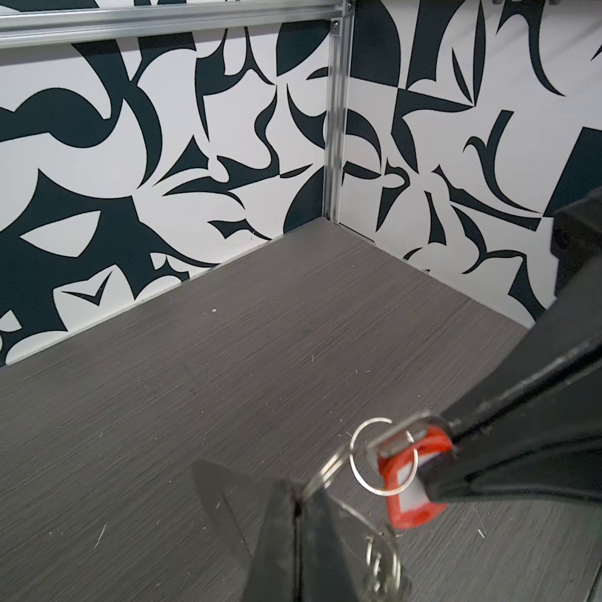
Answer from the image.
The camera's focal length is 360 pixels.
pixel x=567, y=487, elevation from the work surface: 33 cm
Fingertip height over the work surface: 34 cm
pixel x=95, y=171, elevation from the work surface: 23 cm
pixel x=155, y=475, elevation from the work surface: 0 cm
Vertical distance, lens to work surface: 44 cm
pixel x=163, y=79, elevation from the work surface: 33 cm
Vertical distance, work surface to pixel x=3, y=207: 21 cm
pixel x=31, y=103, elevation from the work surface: 33 cm
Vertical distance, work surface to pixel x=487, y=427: 35 cm
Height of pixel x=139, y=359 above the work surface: 0 cm
